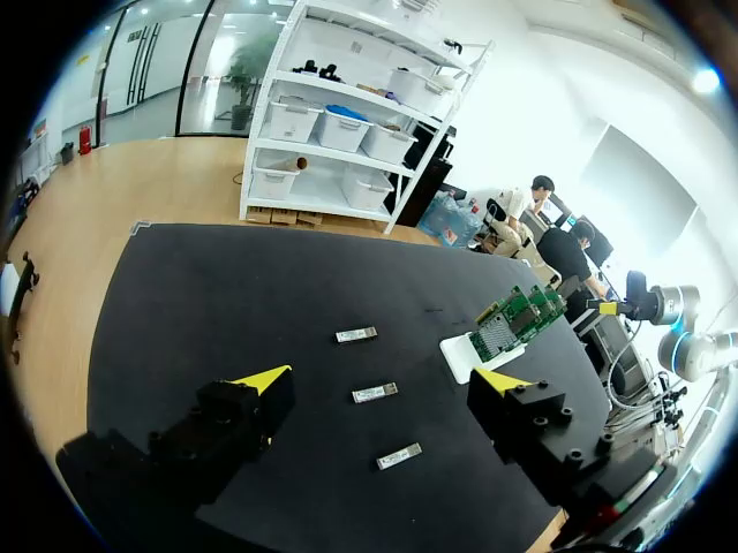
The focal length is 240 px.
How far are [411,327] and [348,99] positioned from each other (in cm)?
175.7

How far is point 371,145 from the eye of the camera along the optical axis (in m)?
1.370

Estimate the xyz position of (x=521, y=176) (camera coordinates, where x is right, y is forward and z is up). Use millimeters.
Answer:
(1887, 2627, 1405)

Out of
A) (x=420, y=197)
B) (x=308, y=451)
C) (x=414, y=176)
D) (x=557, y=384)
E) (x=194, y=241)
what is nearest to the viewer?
(x=308, y=451)

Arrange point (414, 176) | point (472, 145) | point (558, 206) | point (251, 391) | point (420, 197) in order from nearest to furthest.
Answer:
point (251, 391) → point (414, 176) → point (420, 197) → point (472, 145) → point (558, 206)

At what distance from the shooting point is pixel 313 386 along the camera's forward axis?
25.4 centimetres

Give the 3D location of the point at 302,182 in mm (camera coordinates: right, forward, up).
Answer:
(-586, 1658, 749)

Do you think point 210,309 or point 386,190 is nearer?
point 210,309

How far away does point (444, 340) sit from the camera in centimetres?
38.2

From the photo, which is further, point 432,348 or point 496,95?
point 496,95

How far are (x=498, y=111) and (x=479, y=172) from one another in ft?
2.630

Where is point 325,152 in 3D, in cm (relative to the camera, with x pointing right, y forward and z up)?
(-32.0, 125.3, 75.7)

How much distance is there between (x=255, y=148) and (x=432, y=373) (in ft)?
4.636

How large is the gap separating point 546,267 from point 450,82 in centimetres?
145.9

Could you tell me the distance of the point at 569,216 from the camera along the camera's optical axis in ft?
7.666

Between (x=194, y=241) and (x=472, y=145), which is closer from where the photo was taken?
(x=194, y=241)

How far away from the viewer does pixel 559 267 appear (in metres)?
1.573

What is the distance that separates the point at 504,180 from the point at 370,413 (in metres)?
3.216

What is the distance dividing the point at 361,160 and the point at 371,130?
0.223m

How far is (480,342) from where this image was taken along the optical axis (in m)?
0.345

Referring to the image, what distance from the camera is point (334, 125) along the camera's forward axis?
1.160 metres

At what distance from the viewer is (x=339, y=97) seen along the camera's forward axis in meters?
1.365

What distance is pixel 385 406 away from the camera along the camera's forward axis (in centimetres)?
27.2
